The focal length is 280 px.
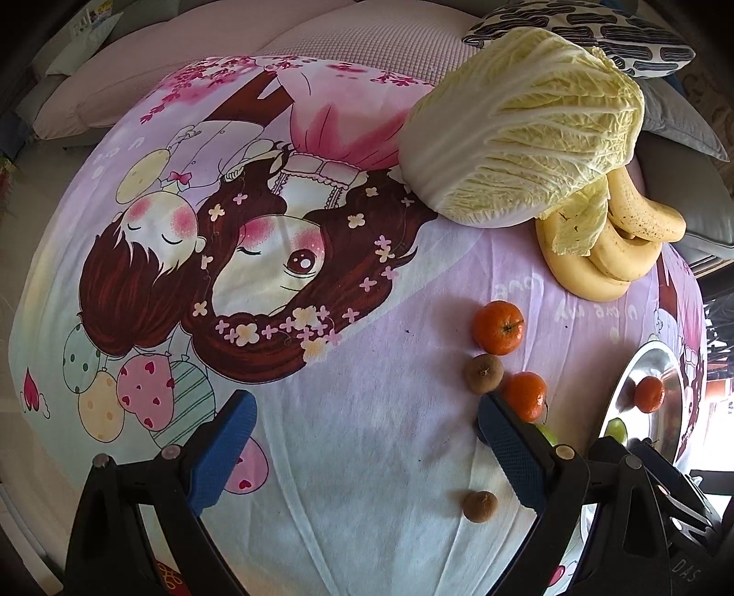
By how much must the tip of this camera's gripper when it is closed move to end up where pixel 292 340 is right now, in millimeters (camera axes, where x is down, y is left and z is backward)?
(-18, 48, -50)

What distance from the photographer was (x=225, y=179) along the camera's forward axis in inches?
7.54

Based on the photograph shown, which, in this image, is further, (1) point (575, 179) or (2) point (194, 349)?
(2) point (194, 349)

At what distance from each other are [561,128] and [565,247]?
0.085m

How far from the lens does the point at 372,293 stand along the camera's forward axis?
191mm

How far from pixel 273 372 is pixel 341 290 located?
0.236 feet

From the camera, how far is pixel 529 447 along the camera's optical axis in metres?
0.070

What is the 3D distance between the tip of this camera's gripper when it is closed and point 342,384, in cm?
5.0

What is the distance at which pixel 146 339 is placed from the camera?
0.556ft

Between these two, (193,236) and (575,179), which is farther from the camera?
(193,236)

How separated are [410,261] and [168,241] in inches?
7.64

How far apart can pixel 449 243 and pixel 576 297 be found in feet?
0.463

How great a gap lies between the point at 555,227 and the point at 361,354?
0.175 meters

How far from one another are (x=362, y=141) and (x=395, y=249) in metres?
0.114

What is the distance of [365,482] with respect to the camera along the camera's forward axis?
165 mm

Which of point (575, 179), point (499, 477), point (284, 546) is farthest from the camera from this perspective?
point (499, 477)

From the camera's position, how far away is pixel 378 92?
236mm

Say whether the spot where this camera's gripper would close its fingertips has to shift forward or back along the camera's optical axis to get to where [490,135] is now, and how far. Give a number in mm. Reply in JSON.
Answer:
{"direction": "back", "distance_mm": 24}

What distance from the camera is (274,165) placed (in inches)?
7.83

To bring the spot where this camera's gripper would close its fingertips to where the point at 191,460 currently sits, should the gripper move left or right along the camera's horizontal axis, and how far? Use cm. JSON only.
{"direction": "left", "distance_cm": 5.0}

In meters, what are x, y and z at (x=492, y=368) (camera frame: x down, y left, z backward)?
(0.035, -0.083, -0.168)

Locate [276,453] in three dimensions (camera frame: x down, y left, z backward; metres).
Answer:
(0.092, 0.059, -0.164)

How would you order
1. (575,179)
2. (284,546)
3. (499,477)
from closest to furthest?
(575,179) < (284,546) < (499,477)

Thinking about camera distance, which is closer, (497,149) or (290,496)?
(497,149)

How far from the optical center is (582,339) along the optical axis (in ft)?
0.654

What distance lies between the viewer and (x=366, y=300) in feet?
0.623

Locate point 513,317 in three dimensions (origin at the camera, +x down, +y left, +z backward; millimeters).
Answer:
(1, -98, -169)
